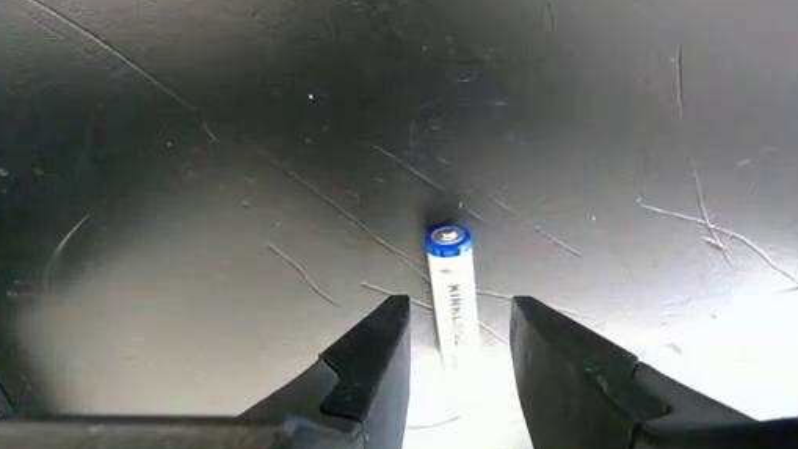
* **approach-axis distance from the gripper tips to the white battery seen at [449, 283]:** 0.4in.
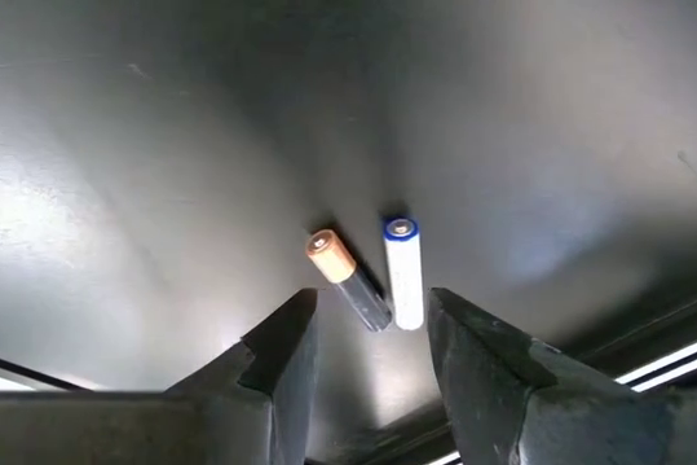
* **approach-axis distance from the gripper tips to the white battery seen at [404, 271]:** 0.8in.
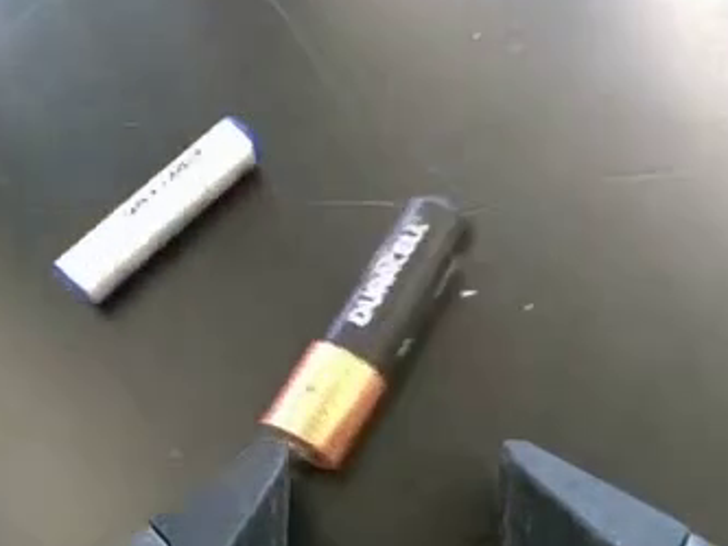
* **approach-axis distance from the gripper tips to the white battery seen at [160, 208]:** 1.2in.
